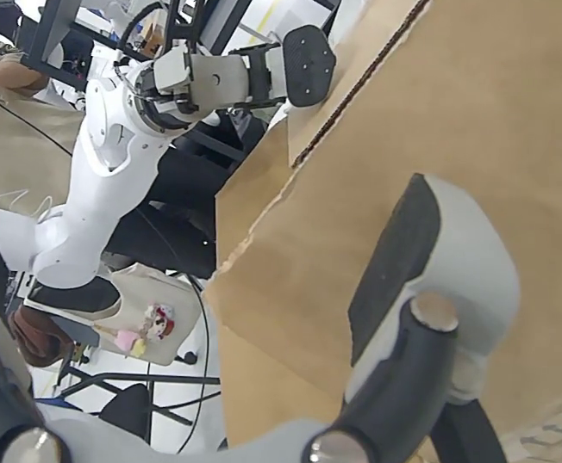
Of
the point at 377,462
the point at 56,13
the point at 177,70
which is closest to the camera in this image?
the point at 377,462

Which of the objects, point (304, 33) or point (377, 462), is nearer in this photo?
point (377, 462)

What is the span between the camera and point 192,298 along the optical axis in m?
1.35

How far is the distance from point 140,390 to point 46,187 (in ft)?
2.36

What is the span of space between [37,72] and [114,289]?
2.158 feet

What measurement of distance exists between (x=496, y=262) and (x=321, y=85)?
242mm

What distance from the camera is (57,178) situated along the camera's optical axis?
2.792ft

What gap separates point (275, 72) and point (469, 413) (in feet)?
0.91

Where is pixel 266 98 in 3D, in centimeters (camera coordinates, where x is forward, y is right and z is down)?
(32.6, -1.0, -10.3)

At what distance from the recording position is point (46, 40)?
2.281ft

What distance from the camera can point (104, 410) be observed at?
1.32 metres

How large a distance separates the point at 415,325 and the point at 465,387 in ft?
0.06

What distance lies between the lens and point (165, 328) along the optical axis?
4.325 feet

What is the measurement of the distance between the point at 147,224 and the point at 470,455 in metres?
0.93

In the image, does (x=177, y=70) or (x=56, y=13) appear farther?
(x=56, y=13)

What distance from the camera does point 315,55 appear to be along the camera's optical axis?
0.30m

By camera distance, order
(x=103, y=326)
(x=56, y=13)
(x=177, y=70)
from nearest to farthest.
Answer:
(x=177, y=70) < (x=56, y=13) < (x=103, y=326)

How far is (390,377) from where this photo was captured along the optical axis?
7.4cm

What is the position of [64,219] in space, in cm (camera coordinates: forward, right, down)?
(56.2, -30.5, -0.9)

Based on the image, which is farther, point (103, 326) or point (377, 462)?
point (103, 326)

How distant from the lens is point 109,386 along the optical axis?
53.61 inches

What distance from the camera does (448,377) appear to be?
0.08 metres

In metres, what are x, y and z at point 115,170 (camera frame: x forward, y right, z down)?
(0.461, -0.190, -0.063)
